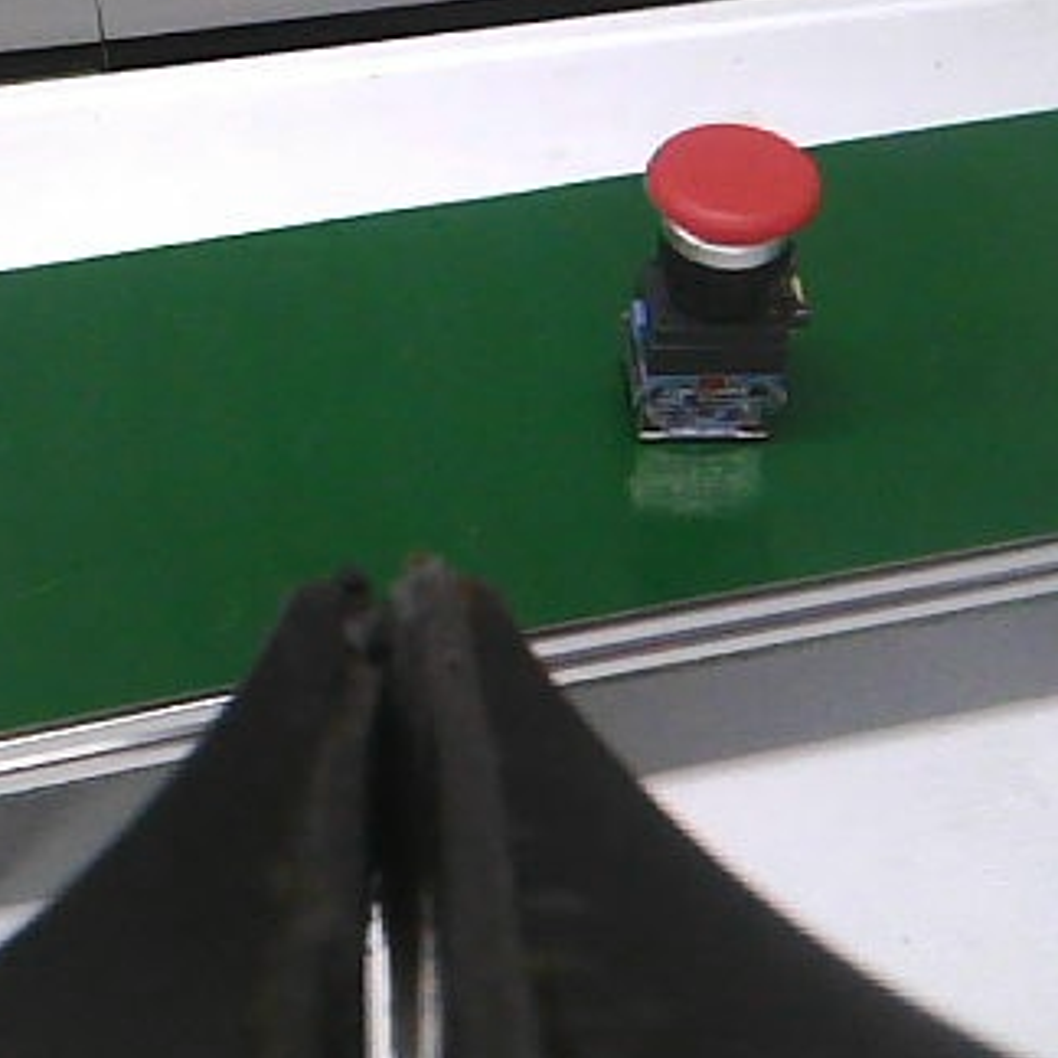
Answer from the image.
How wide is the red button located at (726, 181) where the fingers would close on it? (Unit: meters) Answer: 0.036 m
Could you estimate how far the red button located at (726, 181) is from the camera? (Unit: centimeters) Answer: 35.2 cm
